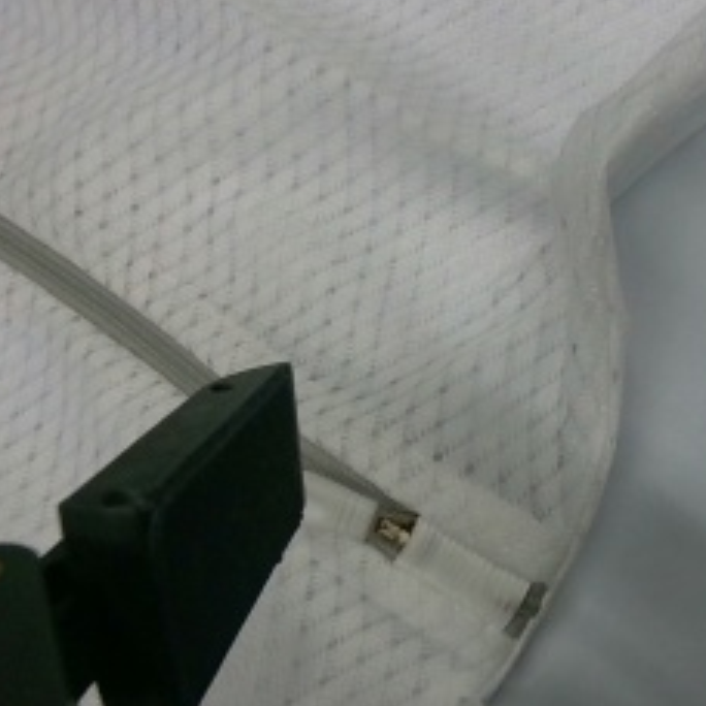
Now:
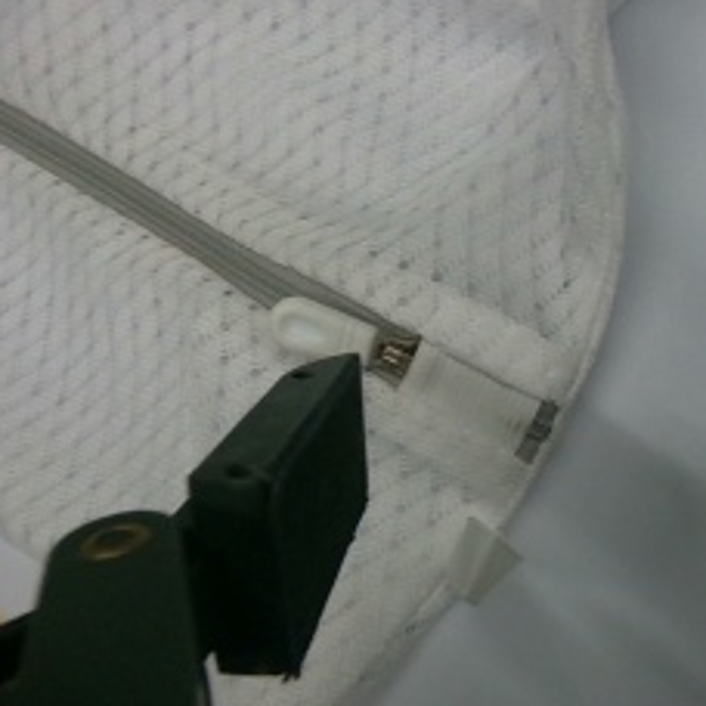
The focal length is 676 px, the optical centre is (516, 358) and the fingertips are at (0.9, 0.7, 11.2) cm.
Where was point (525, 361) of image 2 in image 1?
[518, 544]
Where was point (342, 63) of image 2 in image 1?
[357, 225]
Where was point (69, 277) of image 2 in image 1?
[80, 414]
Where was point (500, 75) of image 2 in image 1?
[507, 246]
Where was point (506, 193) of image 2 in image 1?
[507, 372]
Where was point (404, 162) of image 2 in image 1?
[411, 328]
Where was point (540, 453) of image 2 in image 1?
[528, 626]
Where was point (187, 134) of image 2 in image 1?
[204, 284]
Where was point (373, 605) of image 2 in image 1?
out of view
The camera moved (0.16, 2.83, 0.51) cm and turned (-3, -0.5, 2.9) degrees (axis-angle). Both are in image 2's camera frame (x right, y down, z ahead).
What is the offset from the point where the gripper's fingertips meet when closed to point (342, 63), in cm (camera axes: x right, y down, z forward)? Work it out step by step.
Match in image 1: (357, 225)
Lens distortion: small
Corrected for the turn = (357, 225) rotated by (3, 0.5, -2.9) degrees = (354, 196)
Parallax in y = 196 - 63 = 133 px
Pixels from centre = 196 - 358 = -162 px
Depth = (focal length × move down - pixels from centre × move ahead) / parallax = (676 × 2.83 - (-162) × 0.51) / 133 = (1913.08 - (-82.62)) / 133 = 1995.7 / 133 = 15.0 cm
Right of the camera = (x - centre x) × depth / focal length = (342 - 516) × 15.0 / 676 = -3.9 cm
Down from the camera = (y - centre y) × depth / focal length = (63 - 358) × 15.0 / 676 = -6.5 cm
Offset = (right, down, depth) - fingertips = (-3.9, -6.5, 15.0) - (0.9, 0.7, 11.2) = (-4.8, -7.2, 3.8) cm
Between the fingers? no
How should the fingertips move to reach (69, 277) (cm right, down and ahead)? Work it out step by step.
Match in image 1: (80, 414)
Lens distortion: small
Corrected for the turn = (80, 414) rotated by (3, 0.5, -2.9) degrees = (92, 400)
Parallax in y = 400 - 277 = 123 px
Pixels from centre = 400 - 358 = 42 px
Depth = (focal length × move down - pixels from centre × move ahead) / parallax = (676 × 2.83 - 42 × 0.51) / 123 = (1913.08 - 21.42) / 123 = 1891.66 / 123 = 15.4 cm
Right of the camera = (x - centre x) × depth / focal length = (69 - 516) × 15.4 / 676 = -10.2 cm
Down from the camera = (y - centre y) × depth / focal length = (277 - 358) × 15.4 / 676 = -1.8 cm
Offset = (right, down, depth) - fingertips = (-10.2, -1.8, 15.4) - (0.9, 0.7, 11.2) = (-11.1, -2.5, 4.2) cm
Between the fingers? no
